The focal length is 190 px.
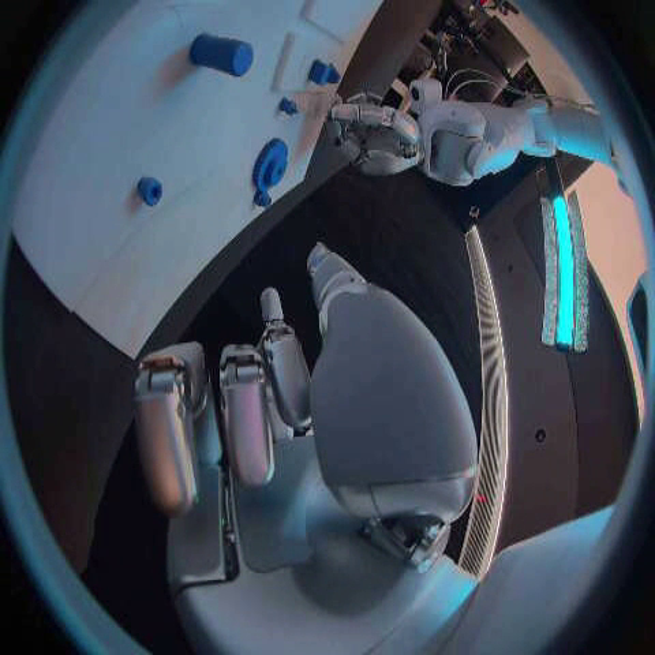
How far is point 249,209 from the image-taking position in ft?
0.762

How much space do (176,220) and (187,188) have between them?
0.025 m

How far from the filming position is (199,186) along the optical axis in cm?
12.5

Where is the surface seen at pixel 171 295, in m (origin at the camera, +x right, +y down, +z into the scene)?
(-0.176, -0.029, 0.168)

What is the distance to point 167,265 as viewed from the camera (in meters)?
0.139

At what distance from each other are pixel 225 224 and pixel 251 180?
0.182ft

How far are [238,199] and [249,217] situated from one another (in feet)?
0.173

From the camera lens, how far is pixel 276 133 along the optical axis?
6.80 inches

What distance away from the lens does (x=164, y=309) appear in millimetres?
166

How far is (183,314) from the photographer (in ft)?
0.735

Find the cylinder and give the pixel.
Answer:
[221, 56]

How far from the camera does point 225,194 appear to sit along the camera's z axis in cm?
16.8

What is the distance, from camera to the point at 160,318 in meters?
0.166

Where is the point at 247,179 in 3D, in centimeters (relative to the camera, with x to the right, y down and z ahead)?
(-9.2, -14.4, 18.7)

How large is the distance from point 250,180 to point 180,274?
0.125 metres
